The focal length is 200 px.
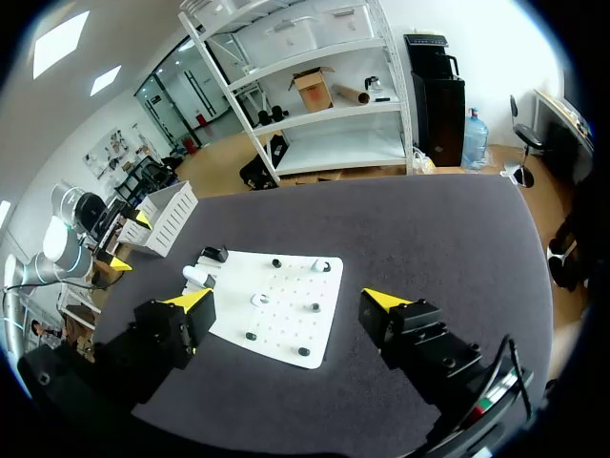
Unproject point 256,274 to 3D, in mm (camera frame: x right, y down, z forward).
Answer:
(-59, 85, 319)

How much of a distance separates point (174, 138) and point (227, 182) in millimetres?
2544

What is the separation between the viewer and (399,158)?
4.098 ft

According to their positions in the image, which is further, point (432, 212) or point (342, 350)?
point (432, 212)

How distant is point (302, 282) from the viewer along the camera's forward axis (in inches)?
11.02

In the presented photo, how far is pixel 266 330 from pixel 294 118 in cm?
132.1

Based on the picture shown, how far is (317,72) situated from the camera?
0.978 metres

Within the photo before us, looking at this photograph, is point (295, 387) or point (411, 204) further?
point (411, 204)

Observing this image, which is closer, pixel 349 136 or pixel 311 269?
pixel 311 269

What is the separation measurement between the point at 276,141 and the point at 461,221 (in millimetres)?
1924

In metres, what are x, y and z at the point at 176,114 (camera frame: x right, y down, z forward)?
(-2.525, -2.357, 3.381)

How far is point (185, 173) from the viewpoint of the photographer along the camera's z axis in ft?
10.639

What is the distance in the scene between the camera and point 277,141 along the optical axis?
192.4 cm

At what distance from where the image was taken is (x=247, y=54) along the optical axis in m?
1.249

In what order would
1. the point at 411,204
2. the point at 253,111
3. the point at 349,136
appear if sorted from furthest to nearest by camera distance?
the point at 253,111, the point at 349,136, the point at 411,204

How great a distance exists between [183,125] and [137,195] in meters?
1.842

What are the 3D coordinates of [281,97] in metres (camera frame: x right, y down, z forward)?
(-0.100, -1.087, 1.518)

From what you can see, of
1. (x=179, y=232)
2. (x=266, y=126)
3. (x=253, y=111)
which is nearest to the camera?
(x=179, y=232)

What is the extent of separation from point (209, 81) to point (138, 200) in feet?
8.328

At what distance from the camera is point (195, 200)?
1.917ft

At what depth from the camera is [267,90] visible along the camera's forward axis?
1494 millimetres

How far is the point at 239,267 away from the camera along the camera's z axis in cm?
34.3

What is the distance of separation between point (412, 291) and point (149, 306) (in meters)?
0.267
